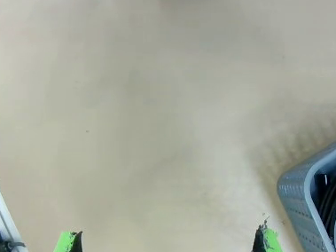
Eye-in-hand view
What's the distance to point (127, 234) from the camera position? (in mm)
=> 351 millimetres
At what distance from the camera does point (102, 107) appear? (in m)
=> 0.374 metres
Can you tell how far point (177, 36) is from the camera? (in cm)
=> 38.0 centimetres
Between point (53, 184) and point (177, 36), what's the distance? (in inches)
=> 9.1 inches
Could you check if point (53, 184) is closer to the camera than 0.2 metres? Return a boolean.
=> false
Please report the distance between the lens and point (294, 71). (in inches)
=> 14.3 inches
